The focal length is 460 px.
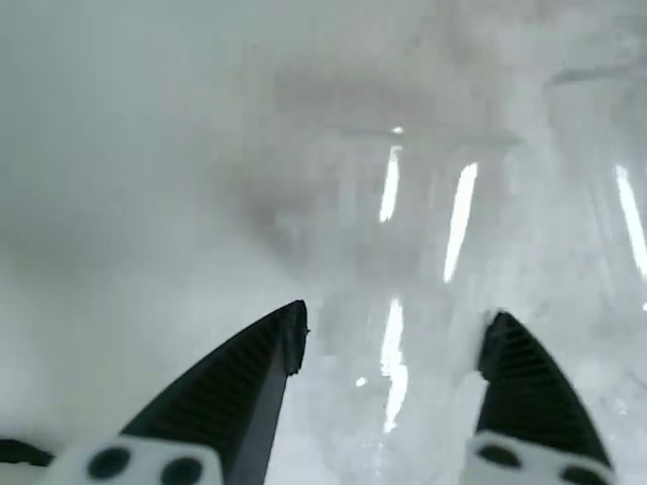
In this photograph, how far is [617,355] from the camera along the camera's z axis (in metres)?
0.17

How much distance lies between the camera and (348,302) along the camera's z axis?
5.96 inches

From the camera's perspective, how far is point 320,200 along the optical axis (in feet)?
0.46

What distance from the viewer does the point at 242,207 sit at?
0.14 meters

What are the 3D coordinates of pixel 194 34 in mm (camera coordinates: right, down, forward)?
(-33, -54, 122)

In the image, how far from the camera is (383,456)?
6.78 inches

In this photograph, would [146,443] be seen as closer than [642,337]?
Yes

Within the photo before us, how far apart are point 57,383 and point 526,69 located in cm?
17.6

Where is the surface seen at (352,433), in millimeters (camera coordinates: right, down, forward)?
(12, 72, 168)

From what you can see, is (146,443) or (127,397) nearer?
(146,443)

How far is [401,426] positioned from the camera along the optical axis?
16.9 cm

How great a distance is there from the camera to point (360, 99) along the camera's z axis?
130mm

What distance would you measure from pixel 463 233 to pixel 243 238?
69 mm

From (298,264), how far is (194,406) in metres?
0.06

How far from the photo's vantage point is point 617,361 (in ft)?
0.54

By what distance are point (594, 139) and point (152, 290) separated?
0.14 meters

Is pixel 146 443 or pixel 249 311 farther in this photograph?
pixel 249 311
